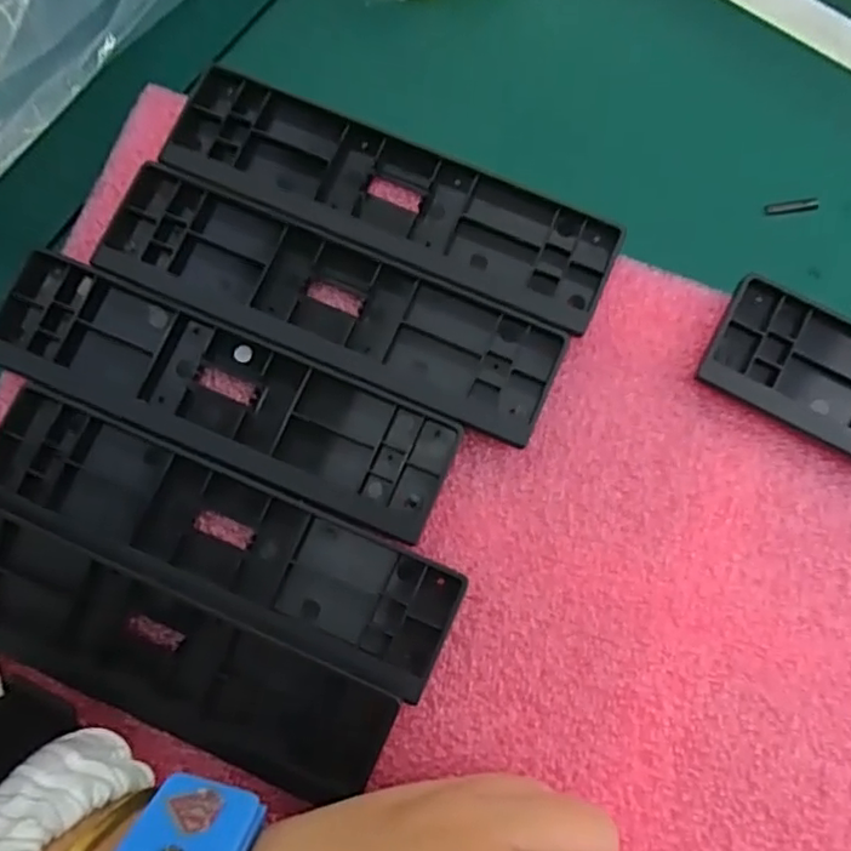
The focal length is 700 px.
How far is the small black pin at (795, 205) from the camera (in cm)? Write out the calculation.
Edges: (763, 211), (819, 202)
Physical size ≈ 2.2 cm
Size in pixels = √((819 − 763)² + (211 − 202)²) = 57 px
Distance from the camera = focal length × physical size ÷ size in pixels = 700 × 2.2 ÷ 57 = 27.0 cm
